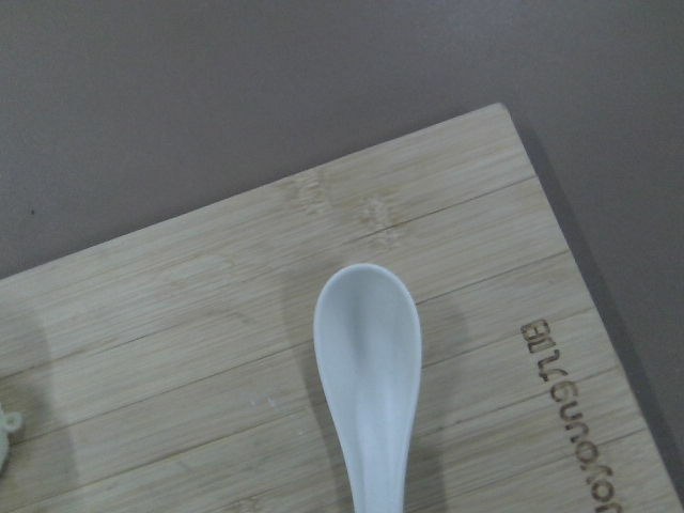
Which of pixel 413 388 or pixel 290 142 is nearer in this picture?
pixel 413 388

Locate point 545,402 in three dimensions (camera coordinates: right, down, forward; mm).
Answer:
(72, 51, 176)

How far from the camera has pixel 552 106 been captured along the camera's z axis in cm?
21.0

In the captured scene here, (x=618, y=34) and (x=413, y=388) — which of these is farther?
(x=618, y=34)

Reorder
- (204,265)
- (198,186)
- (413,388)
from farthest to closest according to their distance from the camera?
(198,186)
(204,265)
(413,388)

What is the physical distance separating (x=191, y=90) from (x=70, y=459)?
15.6 centimetres

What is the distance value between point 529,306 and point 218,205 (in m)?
0.124

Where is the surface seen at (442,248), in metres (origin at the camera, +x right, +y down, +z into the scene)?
(0.038, -0.004, 0.187)

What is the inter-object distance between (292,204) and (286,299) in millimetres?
37

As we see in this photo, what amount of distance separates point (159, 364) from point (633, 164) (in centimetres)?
20.5

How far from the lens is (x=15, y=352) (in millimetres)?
189

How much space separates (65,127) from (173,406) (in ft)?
0.437

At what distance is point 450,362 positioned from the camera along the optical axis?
0.180 m

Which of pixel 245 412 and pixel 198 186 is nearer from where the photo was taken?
pixel 245 412

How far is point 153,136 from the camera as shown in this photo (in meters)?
0.217

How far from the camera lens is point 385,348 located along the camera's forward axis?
168 mm

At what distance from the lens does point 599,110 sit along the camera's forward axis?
209mm

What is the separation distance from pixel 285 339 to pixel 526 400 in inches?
3.50

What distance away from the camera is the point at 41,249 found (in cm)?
21.1

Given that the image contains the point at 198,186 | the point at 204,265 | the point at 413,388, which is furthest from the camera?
the point at 198,186

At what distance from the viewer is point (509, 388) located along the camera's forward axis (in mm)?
177

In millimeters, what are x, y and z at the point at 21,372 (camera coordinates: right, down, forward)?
(-121, 43, 187)

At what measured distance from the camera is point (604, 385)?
17.6cm
